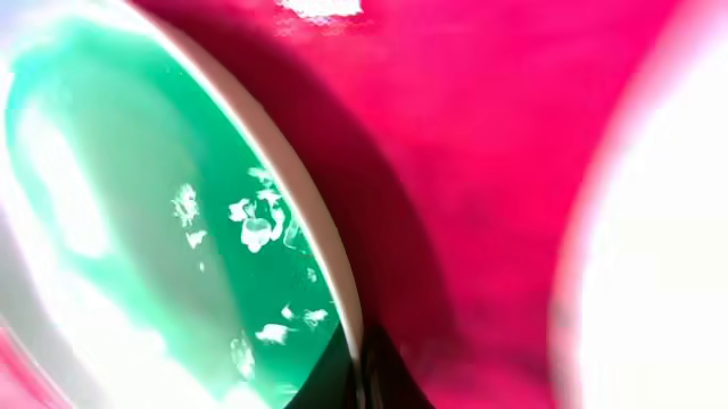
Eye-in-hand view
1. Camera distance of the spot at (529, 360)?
8.3cm
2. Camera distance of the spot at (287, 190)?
8.8cm
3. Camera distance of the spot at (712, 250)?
6.2cm
